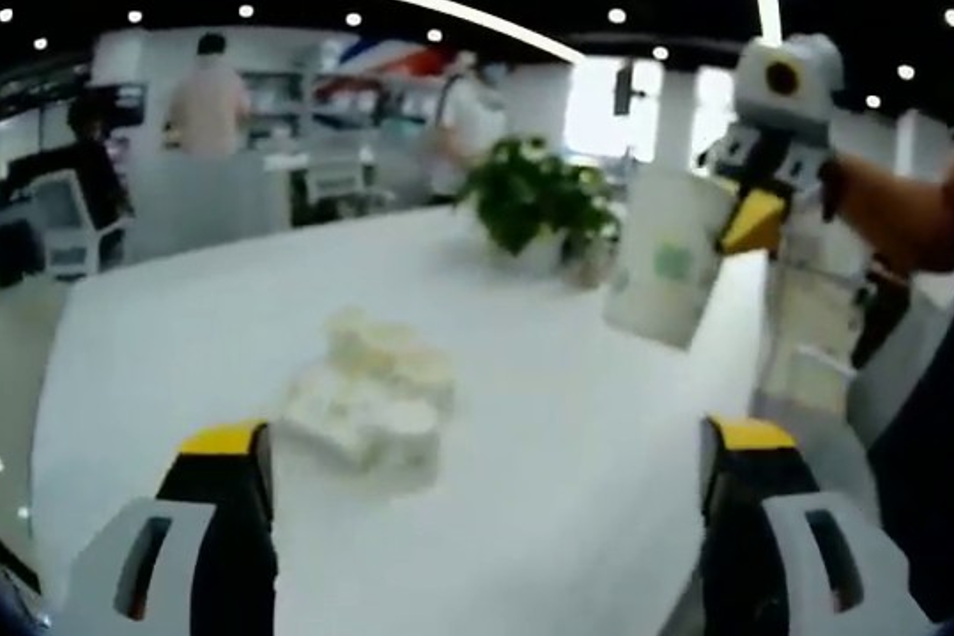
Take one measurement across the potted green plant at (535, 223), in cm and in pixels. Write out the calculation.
True size ≈ 25.8 cm
Endpoints: (515, 259), (569, 163)
Apparent size = √((569 − 515)² + (259 − 163)²) = 110 px
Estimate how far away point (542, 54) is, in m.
5.904
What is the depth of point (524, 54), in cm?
609.6
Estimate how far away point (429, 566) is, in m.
0.247
